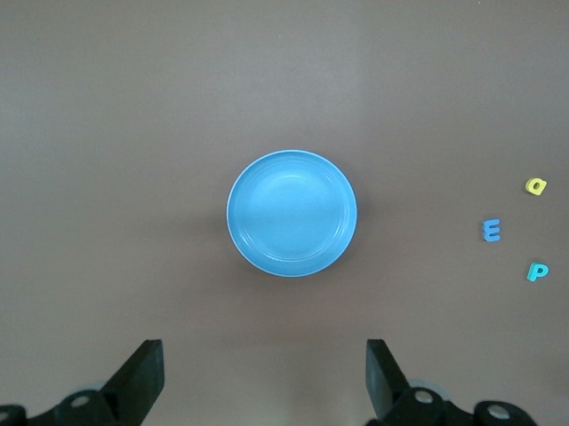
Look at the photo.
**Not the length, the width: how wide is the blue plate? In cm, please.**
19.6 cm

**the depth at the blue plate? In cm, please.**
53.7 cm

